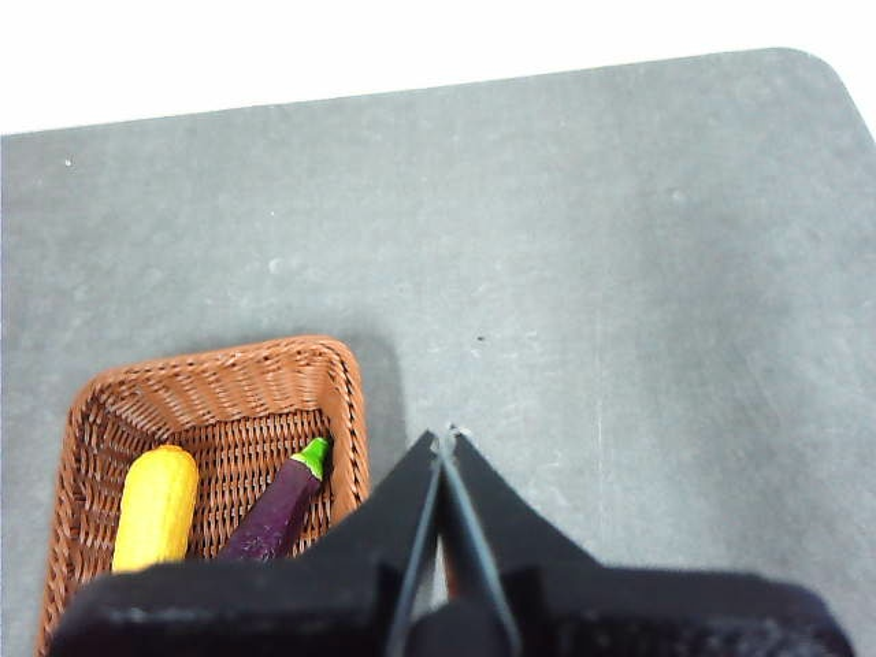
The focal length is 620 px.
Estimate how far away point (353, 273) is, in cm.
52.0
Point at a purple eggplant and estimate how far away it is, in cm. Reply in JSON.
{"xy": [278, 505], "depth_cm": 39.0}
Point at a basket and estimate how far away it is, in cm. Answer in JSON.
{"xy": [349, 411], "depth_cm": 40.1}
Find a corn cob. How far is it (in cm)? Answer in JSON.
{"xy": [153, 505], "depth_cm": 38.4}
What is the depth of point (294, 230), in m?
0.54
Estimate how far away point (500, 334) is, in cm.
48.9
